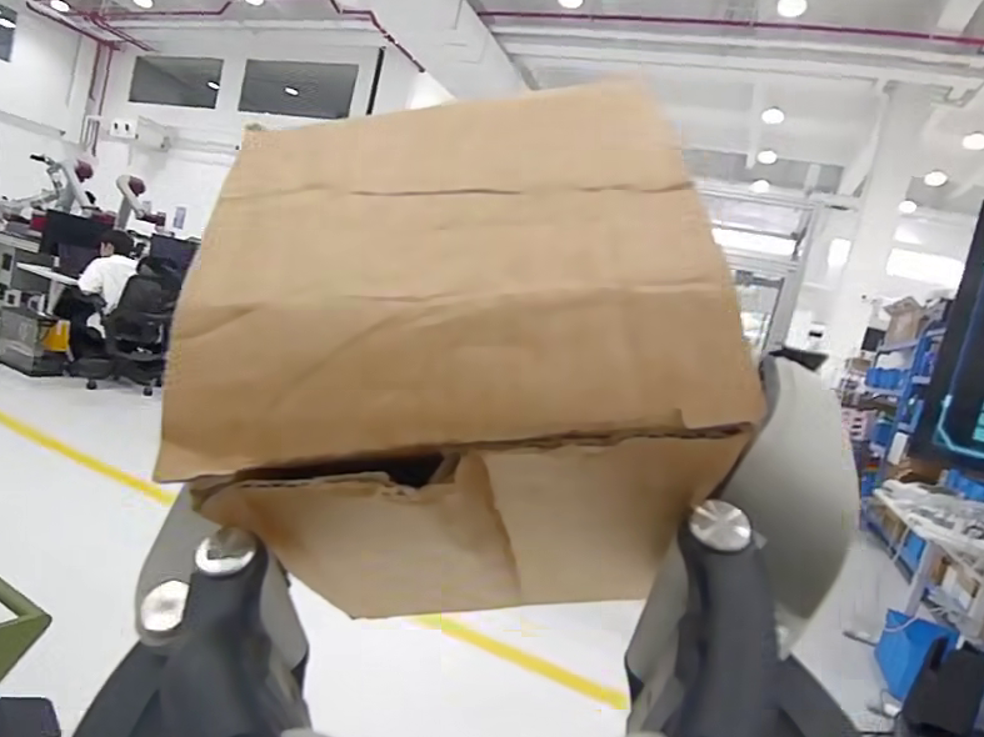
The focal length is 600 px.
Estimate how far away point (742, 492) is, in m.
0.09
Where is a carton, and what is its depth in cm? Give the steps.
Position in the image: (458, 354)
Opposite edges: (165, 377), (743, 331)
Size in pixels = sqrt((743 - 165)**2 + (377 - 331)**2) = 580 px
Actual size ~ 8.1 cm
Distance = focal length * actual size / size in pixels = 600 * 8.1 / 580 = 8.4 cm
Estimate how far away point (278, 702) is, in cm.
7.7
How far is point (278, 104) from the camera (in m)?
6.85
